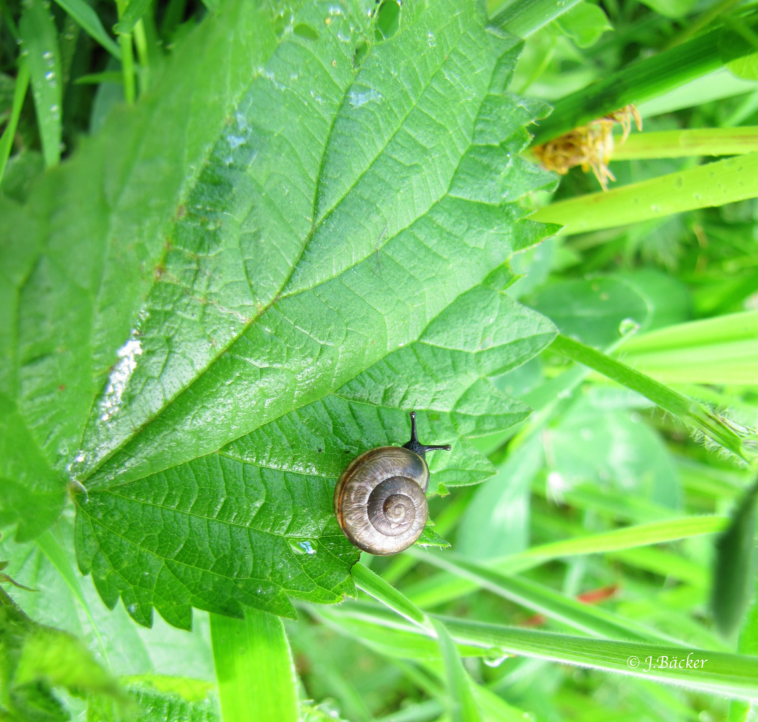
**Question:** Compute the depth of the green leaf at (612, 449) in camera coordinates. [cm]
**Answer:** 15.2 centimetres

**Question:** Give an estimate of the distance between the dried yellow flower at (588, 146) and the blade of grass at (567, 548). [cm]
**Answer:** 6.3 centimetres

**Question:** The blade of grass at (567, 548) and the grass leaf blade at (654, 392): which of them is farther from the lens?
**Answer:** The blade of grass

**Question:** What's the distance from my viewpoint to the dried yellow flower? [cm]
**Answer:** 11.1 centimetres

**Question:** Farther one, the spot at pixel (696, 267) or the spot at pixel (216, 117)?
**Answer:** The spot at pixel (696, 267)

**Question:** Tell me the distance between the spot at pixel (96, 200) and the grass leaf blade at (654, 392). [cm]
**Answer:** 7.1 centimetres

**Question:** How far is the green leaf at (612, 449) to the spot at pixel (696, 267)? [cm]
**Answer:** 4.2 centimetres

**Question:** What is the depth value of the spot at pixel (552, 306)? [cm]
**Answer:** 13.5 centimetres

